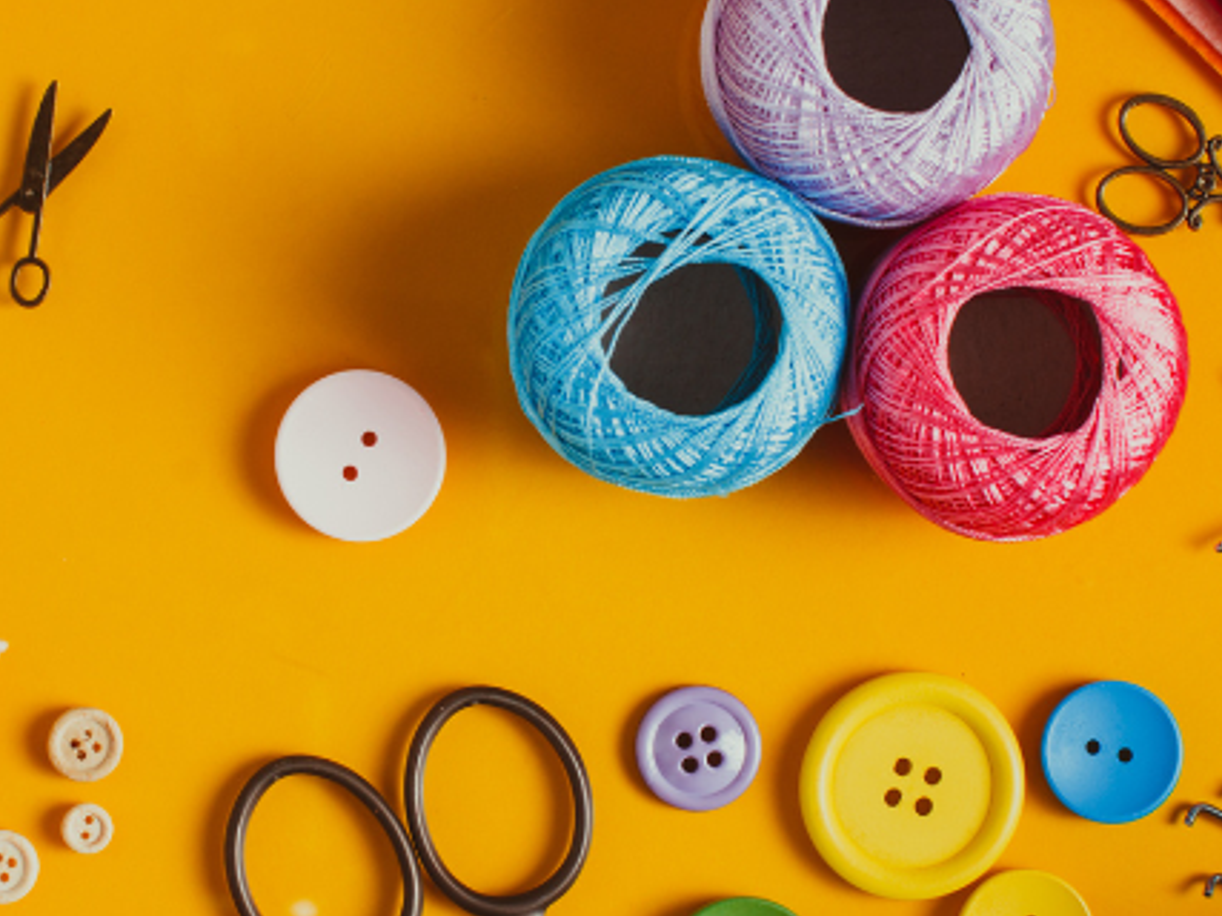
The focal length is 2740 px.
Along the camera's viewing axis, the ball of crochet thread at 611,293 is 43.7 centimeters out.
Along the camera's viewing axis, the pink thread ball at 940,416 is 43.6 centimeters out.
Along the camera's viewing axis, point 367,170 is 48.7 centimeters out.
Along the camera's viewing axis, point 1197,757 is 49.0 centimeters out.
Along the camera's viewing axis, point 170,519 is 48.4 centimeters out.
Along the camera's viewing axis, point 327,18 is 48.9 centimeters out.
